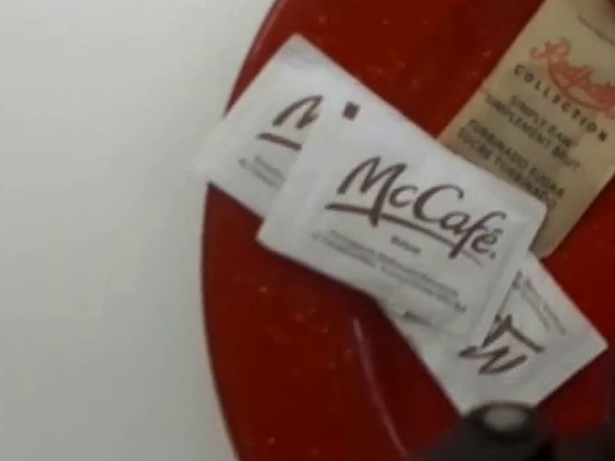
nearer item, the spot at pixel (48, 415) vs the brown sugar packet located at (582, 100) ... The brown sugar packet located at (582, 100)
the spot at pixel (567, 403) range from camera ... 26 centimetres
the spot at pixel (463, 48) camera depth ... 26 centimetres
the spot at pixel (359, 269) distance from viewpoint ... 26 centimetres
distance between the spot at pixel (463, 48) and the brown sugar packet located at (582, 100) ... 3 centimetres
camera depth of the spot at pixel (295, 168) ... 25 centimetres
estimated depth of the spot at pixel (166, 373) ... 28 centimetres
